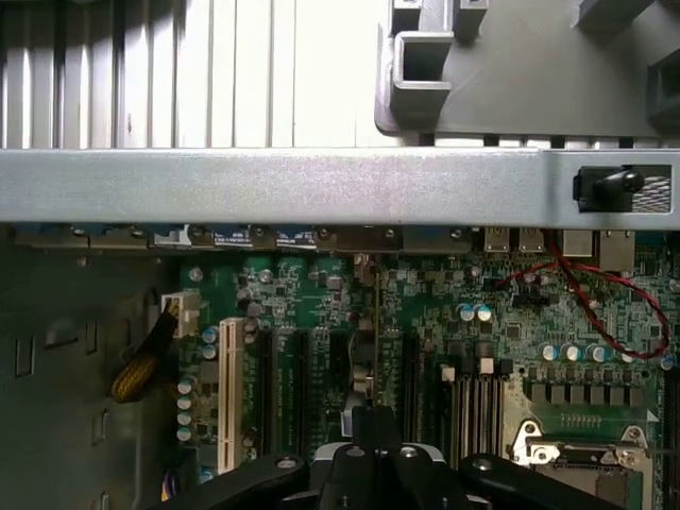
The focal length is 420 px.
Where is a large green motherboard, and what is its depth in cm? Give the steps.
Location: (480, 361)
Edges: (180, 353), (663, 386)
Span in pixels = sqrt((663 - 180)**2 + (386 - 353)**2) = 484 px
Physical span ~ 27.4 cm
Depth = focal length * physical span / span in pixels = 420 * 27.4 / 484 = 23.8 cm
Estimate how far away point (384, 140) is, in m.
0.262
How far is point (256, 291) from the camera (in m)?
0.244
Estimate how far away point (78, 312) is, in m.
0.173
